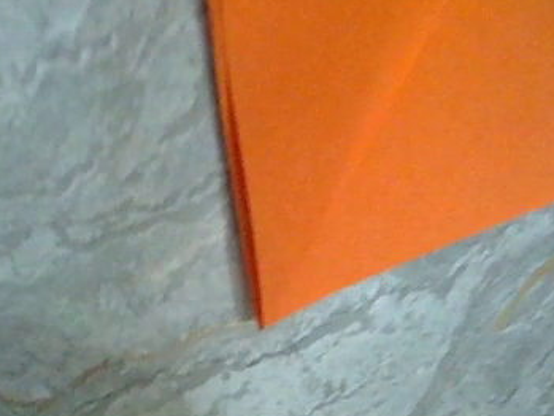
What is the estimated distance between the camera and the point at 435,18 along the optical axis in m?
0.105

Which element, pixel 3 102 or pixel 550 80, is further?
pixel 550 80

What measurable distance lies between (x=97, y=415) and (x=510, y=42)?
96 millimetres

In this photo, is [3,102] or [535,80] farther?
[535,80]

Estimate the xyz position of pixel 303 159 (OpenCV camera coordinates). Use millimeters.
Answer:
(4, -7, 95)

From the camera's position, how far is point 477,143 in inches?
4.55

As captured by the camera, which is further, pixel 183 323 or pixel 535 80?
pixel 535 80

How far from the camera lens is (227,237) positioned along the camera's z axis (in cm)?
9.3

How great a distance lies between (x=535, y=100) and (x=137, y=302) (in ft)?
0.282

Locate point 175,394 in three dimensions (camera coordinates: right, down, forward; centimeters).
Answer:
(-1.5, 2.8, 9.3)

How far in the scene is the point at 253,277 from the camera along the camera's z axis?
9.5 centimetres

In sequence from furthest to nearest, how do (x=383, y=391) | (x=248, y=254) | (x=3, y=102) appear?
1. (x=383, y=391)
2. (x=248, y=254)
3. (x=3, y=102)

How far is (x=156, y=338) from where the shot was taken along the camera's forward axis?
3.52 inches

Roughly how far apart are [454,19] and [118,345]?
7.6cm

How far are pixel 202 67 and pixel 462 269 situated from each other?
6.8cm

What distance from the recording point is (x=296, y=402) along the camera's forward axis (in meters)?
0.107

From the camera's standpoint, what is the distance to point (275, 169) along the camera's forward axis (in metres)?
0.092

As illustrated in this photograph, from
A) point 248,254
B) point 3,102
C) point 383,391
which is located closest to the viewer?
point 3,102

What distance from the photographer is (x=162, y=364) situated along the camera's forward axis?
0.091 metres

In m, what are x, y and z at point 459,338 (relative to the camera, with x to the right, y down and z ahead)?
(0.037, 0.027, 0.128)

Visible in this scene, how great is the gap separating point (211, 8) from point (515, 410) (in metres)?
0.115

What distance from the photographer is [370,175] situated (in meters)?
0.103

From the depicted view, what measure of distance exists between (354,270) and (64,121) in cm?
5.5
